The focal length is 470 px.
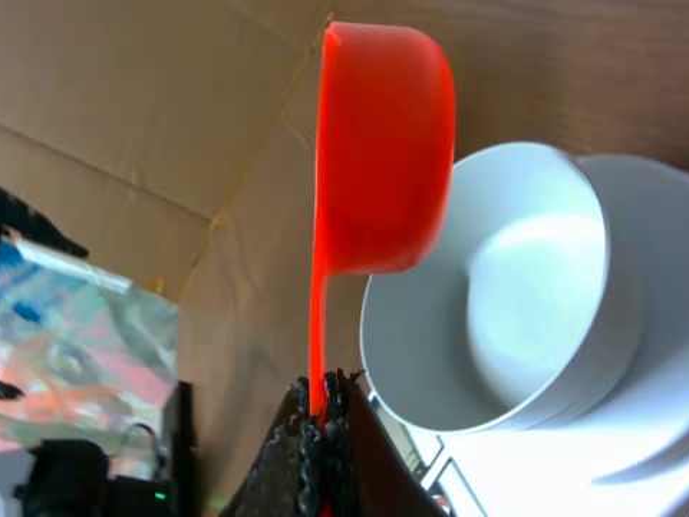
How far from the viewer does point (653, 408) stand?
15.8cm

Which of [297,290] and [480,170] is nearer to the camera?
[480,170]

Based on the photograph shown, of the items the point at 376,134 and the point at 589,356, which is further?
the point at 589,356

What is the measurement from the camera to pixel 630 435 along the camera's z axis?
161 millimetres

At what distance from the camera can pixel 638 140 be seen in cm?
24.6

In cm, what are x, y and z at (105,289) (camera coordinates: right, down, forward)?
(-51.3, 6.6, 96.4)

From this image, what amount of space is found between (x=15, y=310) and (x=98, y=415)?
0.335 m

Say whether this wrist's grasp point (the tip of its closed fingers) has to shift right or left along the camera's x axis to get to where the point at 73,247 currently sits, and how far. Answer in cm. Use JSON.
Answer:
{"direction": "left", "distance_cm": 17.1}

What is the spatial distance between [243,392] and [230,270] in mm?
277

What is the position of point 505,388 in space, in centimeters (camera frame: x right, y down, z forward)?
(6.6, 5.4, 19.8)

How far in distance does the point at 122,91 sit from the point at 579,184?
33.62 inches

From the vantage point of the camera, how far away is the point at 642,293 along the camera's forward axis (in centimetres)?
16.5

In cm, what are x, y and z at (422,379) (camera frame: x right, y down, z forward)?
(3.5, 5.5, 21.6)

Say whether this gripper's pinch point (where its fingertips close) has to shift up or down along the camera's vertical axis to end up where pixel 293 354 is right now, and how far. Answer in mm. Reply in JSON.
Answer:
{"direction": "down", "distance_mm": 60}

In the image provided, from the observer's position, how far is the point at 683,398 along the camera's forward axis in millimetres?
153

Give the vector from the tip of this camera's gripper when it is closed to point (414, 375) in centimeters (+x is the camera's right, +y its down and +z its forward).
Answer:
(3.9, 1.9, 12.2)

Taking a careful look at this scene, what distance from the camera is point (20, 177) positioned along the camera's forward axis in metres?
0.825

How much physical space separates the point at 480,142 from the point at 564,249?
175 mm

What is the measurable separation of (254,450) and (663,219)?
392 mm

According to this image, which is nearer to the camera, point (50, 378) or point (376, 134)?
point (376, 134)

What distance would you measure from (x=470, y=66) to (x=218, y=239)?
625 mm

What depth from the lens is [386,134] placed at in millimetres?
99

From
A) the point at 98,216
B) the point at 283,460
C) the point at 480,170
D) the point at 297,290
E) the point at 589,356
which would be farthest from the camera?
the point at 98,216

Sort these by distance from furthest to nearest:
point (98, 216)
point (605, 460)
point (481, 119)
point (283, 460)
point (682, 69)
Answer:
point (98, 216)
point (481, 119)
point (682, 69)
point (605, 460)
point (283, 460)

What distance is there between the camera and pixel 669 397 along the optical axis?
0.156 meters

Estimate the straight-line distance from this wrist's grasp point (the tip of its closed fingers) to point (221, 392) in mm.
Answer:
520

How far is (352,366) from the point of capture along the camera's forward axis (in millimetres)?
370
